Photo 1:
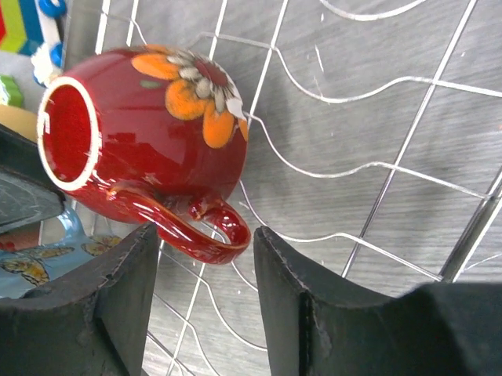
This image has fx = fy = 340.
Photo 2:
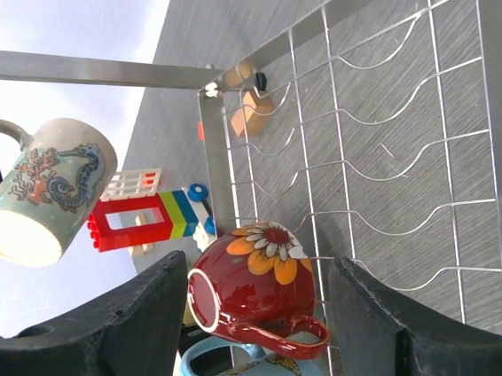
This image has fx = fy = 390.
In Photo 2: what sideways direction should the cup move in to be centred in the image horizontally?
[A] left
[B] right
B
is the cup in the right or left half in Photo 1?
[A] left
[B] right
A
